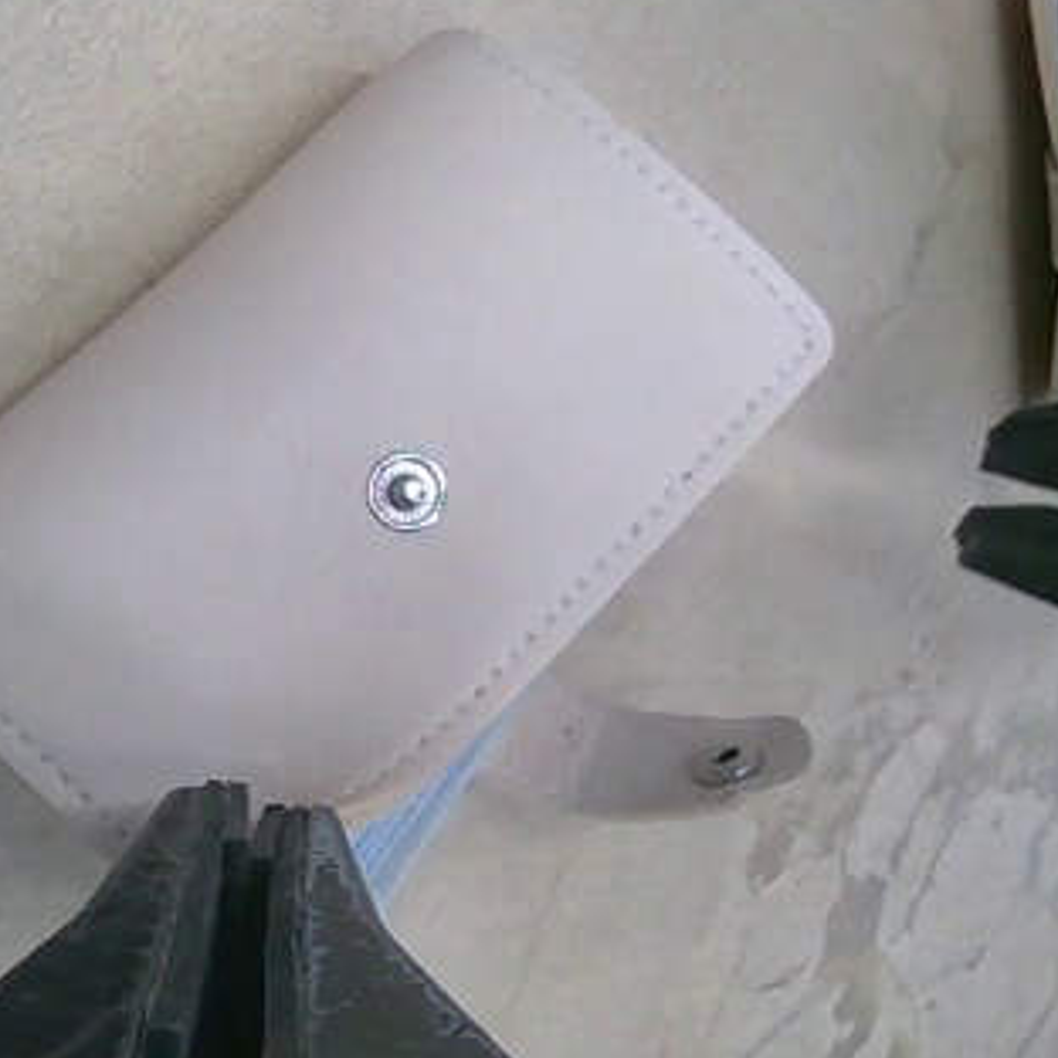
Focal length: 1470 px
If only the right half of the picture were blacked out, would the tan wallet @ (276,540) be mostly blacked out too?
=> No
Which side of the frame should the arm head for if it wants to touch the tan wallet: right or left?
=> Left
